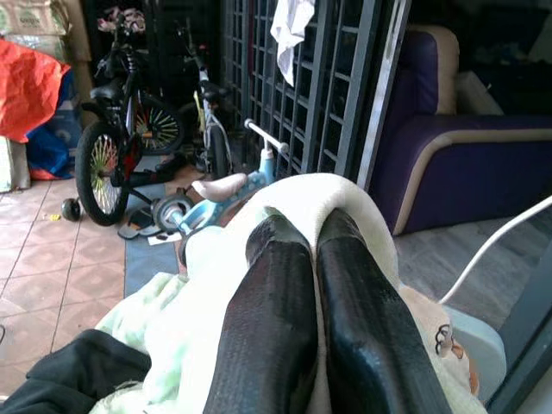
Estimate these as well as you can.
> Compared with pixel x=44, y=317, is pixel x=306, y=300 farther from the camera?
no
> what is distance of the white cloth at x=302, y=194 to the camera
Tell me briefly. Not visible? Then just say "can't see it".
It's 95 millimeters away.
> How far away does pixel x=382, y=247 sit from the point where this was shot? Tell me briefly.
Somewhere near 107 millimeters.
